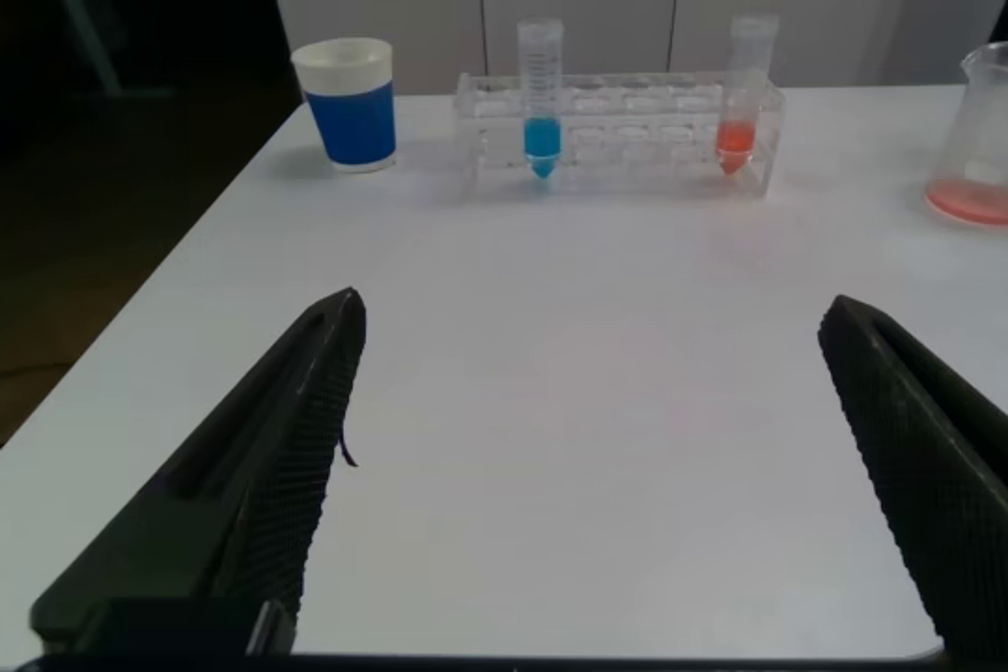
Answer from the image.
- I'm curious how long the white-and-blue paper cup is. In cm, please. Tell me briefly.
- Roughly 10.6 centimetres at its longest.
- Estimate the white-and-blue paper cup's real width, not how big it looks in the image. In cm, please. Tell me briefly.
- 6.4 centimetres wide.
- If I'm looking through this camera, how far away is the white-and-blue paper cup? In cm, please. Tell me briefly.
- Roughly 45.0 centimetres from the viewpoint.
